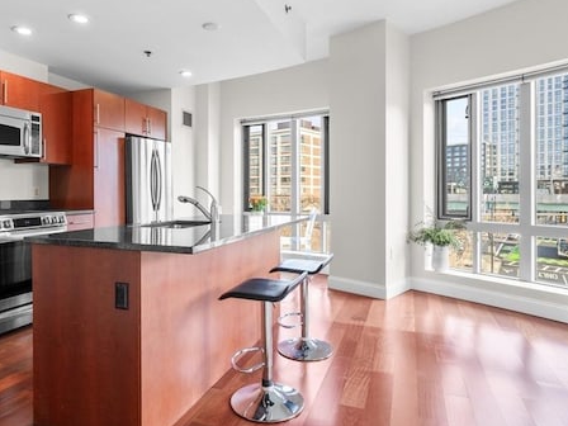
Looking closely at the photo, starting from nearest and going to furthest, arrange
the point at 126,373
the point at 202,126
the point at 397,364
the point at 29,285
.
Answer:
the point at 126,373 → the point at 397,364 → the point at 29,285 → the point at 202,126

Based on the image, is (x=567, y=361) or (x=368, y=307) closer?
(x=567, y=361)

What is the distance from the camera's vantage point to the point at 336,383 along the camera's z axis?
2.43m

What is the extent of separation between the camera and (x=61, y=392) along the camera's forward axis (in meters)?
1.86

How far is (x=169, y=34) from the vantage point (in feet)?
11.2

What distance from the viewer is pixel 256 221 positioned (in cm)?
289

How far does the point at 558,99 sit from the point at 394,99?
4.74 ft

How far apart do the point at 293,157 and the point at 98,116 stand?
277cm

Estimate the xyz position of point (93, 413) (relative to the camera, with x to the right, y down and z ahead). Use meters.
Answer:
(-0.87, 0.92, 1.81)

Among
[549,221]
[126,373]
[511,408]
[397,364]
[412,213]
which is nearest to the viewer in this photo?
[126,373]

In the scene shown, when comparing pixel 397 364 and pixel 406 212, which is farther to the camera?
pixel 406 212

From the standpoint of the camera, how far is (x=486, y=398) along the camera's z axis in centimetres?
230

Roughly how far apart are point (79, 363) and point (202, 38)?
283 centimetres

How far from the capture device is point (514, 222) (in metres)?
4.17

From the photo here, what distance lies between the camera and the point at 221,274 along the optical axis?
8.26 ft

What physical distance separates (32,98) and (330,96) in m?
3.08

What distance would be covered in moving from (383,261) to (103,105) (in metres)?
3.39

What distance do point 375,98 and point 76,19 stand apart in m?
2.89

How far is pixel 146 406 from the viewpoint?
177cm

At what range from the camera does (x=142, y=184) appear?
4.63 metres

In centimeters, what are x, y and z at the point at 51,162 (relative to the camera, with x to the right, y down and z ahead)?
(-238, -51, 396)

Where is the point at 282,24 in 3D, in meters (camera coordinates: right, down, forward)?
(-0.02, -1.67, 3.52)

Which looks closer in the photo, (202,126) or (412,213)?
(412,213)
